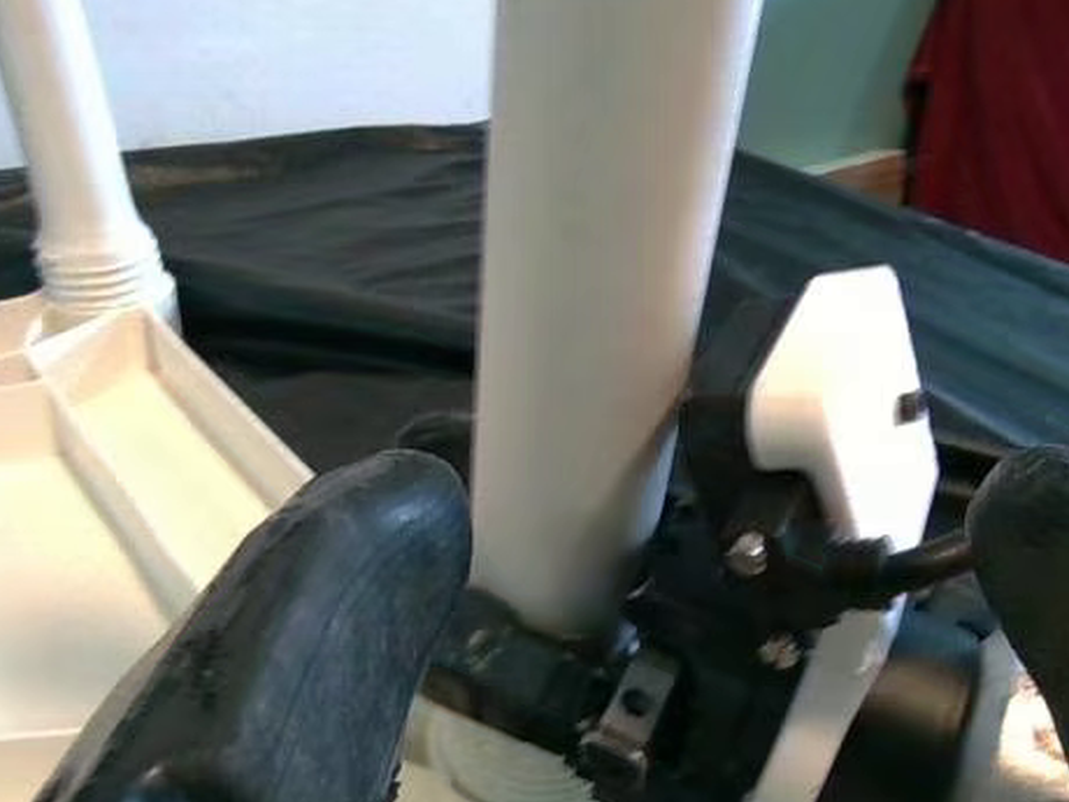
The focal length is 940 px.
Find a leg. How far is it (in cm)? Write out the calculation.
Pixel: (614, 235)
Opposite edges: (481, 248), (708, 260)
Size in the image = √((708 − 481)² + (260 − 248)²) = 227 px
Actual size ≈ 3.9 cm
Depth = focal length × actual size ÷ size in the image = 940 × 3.9 ÷ 227 = 16.1 cm
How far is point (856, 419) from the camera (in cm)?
15.7
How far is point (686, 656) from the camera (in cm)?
18.1
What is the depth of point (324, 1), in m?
0.73
